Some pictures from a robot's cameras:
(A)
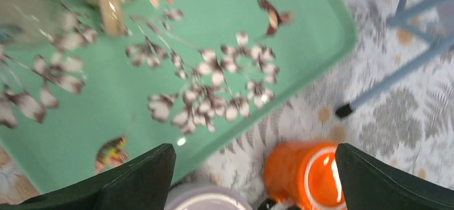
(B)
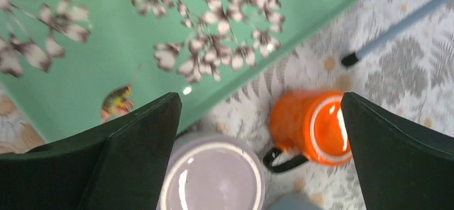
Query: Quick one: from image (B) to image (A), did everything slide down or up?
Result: Down.
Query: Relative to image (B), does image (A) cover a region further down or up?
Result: Up.
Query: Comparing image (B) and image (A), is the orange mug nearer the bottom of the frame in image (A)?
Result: Yes.
